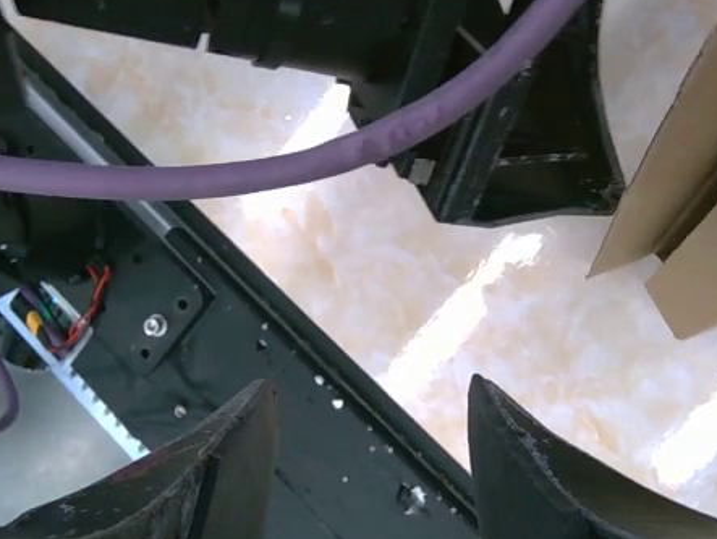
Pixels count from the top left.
Query: Check whether the distance from the camera to the surface at 434,271 is below 0.1 meters. Reply YES or NO.
Result: NO
Query: Given the surface at 586,42 and the surface at 638,504, return the one farther from the camera.
Result: surface at 586,42
Query: Let me know the depth of the surface at 178,128. Give it in meters.
Result: 0.38
Query: distance camera the surface at 18,34
Give it in meters.
Result: 0.42
Query: Looking at this photo, would you say the surface at 57,157 is nearer to the camera than the surface at 633,57? Reply YES or NO.
Result: NO
Query: Let me check the distance from the surface at 586,42 to the surface at 638,504. Give it in meters.
Result: 0.14
Query: How far do you reckon the surface at 434,271 is from the surface at 178,128? Give it in meters.
Result: 0.17
